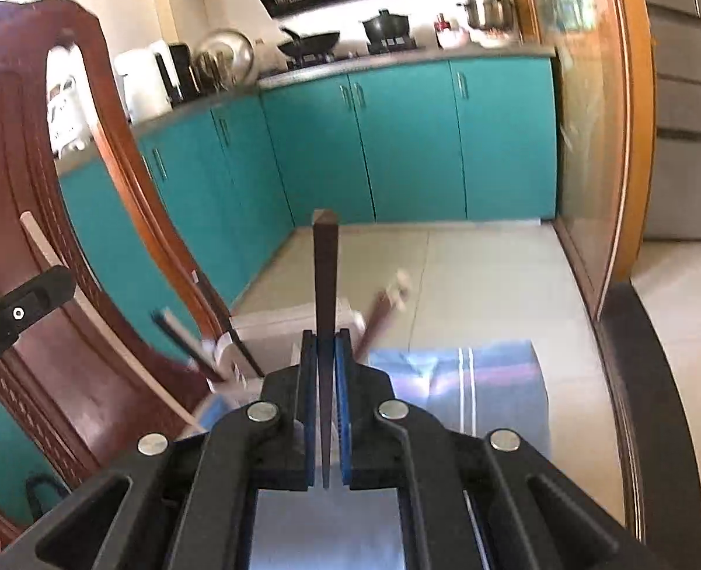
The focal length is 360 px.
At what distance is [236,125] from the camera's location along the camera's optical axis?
4.131ft

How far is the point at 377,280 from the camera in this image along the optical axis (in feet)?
4.537

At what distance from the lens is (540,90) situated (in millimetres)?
1112

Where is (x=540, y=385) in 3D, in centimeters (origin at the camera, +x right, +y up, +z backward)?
(22.6, -12.4, -37.5)

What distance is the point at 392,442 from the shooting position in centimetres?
7.7

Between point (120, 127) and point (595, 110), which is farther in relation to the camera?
point (595, 110)

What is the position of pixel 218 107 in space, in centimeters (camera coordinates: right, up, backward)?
(-48.4, 65.1, -114.7)

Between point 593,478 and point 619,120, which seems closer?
point 593,478

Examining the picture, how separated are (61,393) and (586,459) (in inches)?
38.21

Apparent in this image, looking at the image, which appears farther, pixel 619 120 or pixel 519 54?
pixel 519 54

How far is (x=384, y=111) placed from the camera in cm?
133.3

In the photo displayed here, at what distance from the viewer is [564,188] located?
127.4 centimetres

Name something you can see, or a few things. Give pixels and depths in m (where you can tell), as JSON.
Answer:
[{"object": "white plastic utensil basket", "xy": [275, 324], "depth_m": 0.348}, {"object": "dark brown chopstick", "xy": [325, 274]}, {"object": "blue striped cloth", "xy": [479, 379], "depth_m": 0.407}]

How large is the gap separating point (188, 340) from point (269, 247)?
1.309 m

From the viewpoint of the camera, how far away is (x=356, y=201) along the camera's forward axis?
1.616 meters

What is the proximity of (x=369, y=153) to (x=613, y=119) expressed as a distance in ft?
3.284

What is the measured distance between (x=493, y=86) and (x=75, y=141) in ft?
4.730

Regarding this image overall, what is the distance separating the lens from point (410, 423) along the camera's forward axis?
78 millimetres
